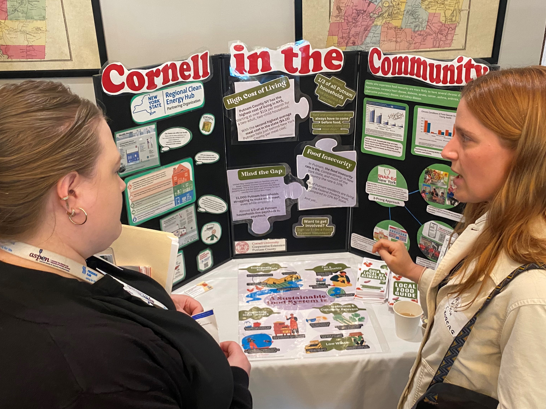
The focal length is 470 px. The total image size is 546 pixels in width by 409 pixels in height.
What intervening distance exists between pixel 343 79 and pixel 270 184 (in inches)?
18.1

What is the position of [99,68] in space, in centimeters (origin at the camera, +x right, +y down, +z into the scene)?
(-77, -60, 210)

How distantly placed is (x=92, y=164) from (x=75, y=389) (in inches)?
13.9

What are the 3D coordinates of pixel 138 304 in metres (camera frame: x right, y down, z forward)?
(-0.23, 0.17, 0.81)

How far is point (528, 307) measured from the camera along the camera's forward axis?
0.79m

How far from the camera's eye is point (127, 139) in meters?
1.43

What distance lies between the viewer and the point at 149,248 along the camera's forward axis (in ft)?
4.37

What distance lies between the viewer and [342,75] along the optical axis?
1.61 meters

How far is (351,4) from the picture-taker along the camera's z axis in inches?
76.9

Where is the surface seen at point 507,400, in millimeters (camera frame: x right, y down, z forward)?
(414, 347, 813)

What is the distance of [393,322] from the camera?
1516mm

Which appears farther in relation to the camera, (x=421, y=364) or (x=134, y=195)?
(x=134, y=195)

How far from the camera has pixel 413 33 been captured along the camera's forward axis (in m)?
2.01

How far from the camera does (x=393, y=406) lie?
143cm

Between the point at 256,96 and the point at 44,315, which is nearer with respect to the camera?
the point at 44,315

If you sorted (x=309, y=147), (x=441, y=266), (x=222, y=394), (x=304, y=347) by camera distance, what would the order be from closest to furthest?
(x=222, y=394), (x=441, y=266), (x=304, y=347), (x=309, y=147)

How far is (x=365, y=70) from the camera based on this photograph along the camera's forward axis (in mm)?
1597

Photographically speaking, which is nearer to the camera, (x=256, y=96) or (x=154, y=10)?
(x=256, y=96)

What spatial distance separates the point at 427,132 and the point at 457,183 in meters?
0.54

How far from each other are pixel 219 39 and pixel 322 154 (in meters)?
0.75

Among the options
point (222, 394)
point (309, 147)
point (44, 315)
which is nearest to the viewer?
point (44, 315)

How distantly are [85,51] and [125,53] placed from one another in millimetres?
166

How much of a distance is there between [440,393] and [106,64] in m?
1.21
